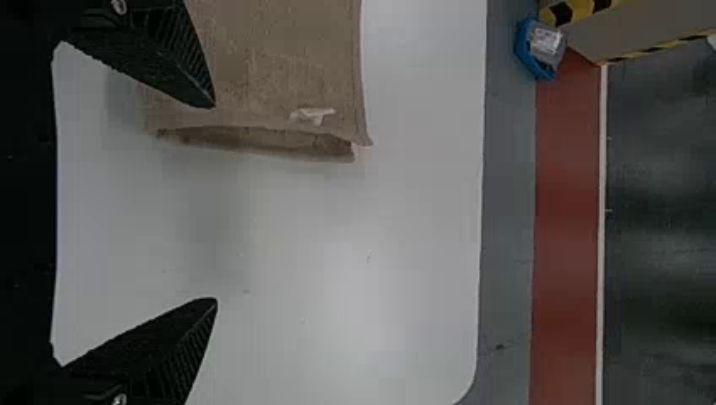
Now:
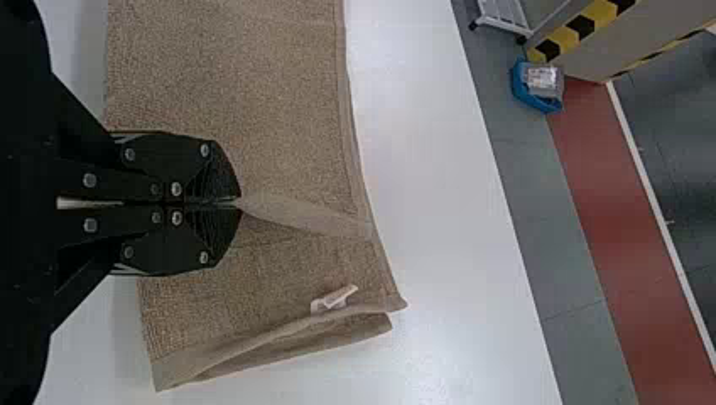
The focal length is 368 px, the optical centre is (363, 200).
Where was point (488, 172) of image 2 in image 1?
[478, 84]
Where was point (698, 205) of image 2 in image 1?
[636, 202]
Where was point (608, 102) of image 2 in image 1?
[597, 85]
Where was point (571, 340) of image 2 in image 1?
[494, 286]
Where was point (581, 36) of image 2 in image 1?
[596, 8]
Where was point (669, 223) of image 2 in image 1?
[608, 211]
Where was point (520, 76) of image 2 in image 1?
[526, 34]
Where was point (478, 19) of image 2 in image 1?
out of view
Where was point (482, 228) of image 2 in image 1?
[458, 129]
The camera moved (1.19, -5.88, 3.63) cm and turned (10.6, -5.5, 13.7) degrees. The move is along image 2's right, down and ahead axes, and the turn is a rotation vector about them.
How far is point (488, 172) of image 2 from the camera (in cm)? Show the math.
In image 1: (478, 84)
Lens distortion: small
Corrected for the turn = (478, 84) rotated by (-10.6, 5.5, -13.7) degrees = (489, 125)
Shift in y = 125 − 172 = -47 px
Pixels from centre = 125 − 200 = -75 px
Depth = (focal length × move down − pixels from centre × move ahead) ÷ shift = (368 × (-5.88) − (-75) × 3.63) ÷ (-47) = (-2163.84 − (-272.25)) ÷ (-47) = -1891.59 ÷ (-47) = 40.2 cm
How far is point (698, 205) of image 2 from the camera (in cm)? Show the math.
In image 1: (636, 202)
Lens distortion: small
Corrected for the turn = (636, 202) rotated by (-10.6, 5.5, -13.7) degrees = (696, 198)
Shift in y = 198 − 205 = -7 px, too small to triangulate
Estimated depth ≈ 272.4 cm
